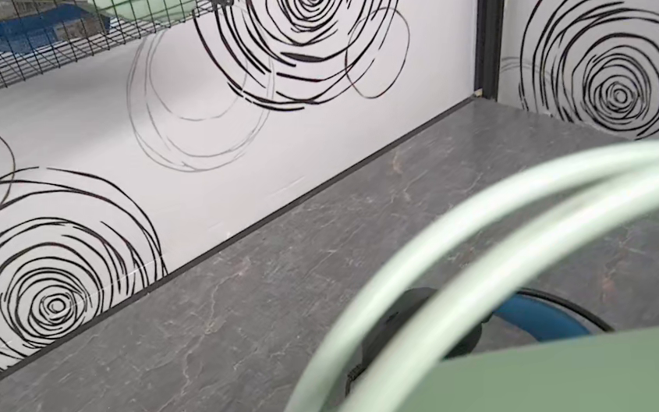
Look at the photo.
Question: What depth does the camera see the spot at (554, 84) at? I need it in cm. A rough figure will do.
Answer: ~88 centimetres

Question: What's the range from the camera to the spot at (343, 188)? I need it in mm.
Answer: ~766 millimetres

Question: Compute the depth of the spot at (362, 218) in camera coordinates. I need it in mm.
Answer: ~699 millimetres

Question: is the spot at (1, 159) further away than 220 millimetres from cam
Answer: yes

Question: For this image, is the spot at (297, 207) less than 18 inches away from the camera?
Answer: no

